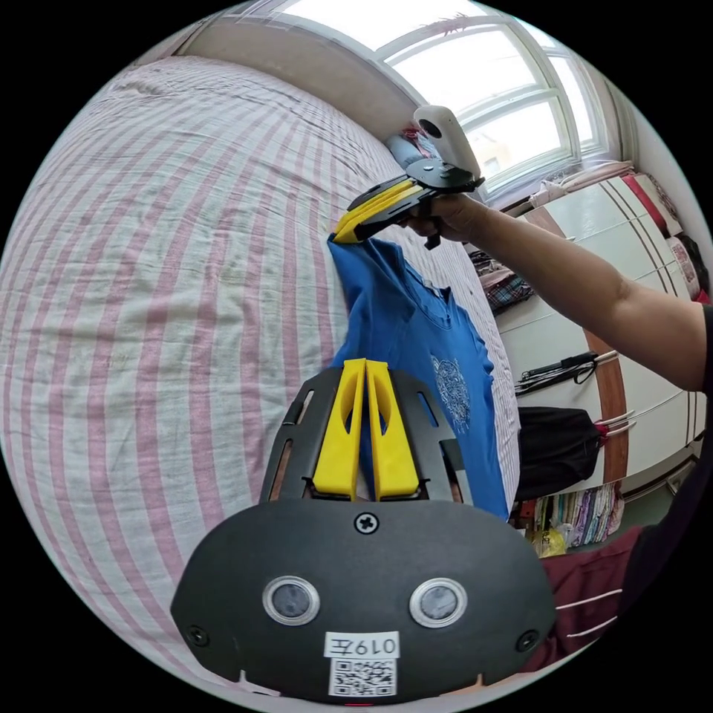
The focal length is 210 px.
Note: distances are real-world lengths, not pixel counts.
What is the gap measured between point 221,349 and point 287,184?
0.901 ft

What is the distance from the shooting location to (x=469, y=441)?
14.77 inches

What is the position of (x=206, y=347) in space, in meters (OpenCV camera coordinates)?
(-0.116, -0.010, 0.133)

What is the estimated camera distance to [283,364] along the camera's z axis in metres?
0.177

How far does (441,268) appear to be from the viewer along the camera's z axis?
1.991 feet

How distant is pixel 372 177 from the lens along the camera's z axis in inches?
18.44

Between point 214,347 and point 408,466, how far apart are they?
0.154 metres

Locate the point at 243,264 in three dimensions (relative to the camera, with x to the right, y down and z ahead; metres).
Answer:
(-0.112, -0.092, 0.170)

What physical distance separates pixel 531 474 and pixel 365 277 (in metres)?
1.972

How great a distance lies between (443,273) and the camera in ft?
1.981

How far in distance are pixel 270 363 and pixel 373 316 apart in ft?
0.475

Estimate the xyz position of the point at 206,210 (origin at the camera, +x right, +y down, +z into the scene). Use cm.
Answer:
(-15.9, -15.5, 14.5)

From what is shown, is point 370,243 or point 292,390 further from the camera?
point 370,243

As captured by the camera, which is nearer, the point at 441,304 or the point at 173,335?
the point at 173,335

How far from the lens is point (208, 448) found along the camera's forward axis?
0.376ft

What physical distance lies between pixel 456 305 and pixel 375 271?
38.9 centimetres

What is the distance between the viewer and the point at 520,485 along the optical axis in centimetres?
125.3

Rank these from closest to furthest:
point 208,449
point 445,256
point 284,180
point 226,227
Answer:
point 208,449 < point 226,227 < point 284,180 < point 445,256

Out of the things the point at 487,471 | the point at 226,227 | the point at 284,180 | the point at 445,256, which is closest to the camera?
the point at 226,227

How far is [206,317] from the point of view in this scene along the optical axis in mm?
137

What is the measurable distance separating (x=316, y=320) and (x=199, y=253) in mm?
134

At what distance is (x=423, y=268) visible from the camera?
1.570ft

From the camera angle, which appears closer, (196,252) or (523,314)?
(196,252)
